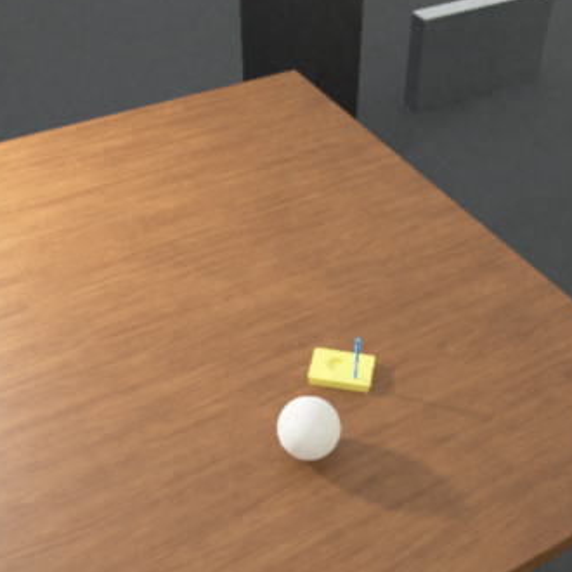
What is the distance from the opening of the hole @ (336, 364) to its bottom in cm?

0.5 centimetres.

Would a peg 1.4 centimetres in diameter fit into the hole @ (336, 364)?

Yes.

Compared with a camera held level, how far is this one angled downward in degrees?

41 degrees.

